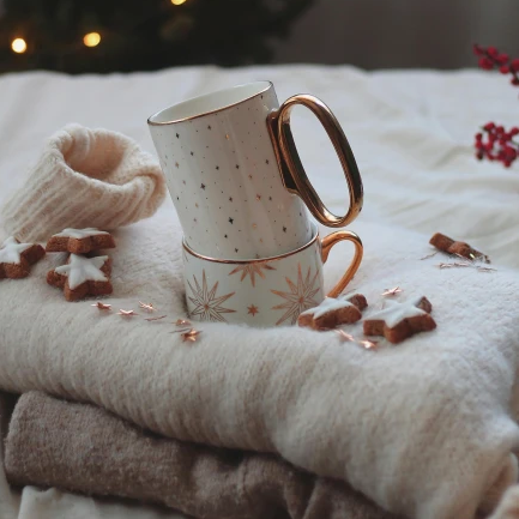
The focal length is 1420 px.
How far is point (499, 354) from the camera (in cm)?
91.5
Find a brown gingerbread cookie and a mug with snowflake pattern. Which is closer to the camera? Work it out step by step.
Brown gingerbread cookie: at (402, 320), depth: about 91.8 cm
Mug with snowflake pattern: at (264, 283), depth: about 102.1 cm
Comparison: 91.8 < 102.1
Answer: brown gingerbread cookie
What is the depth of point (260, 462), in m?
0.90
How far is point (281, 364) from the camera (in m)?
0.90
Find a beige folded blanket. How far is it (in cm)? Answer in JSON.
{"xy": [188, 478], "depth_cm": 92.6}
